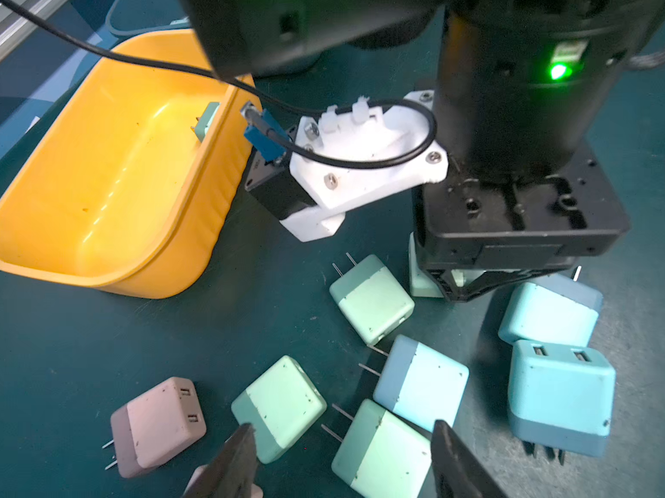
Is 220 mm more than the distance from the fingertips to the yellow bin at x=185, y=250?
yes

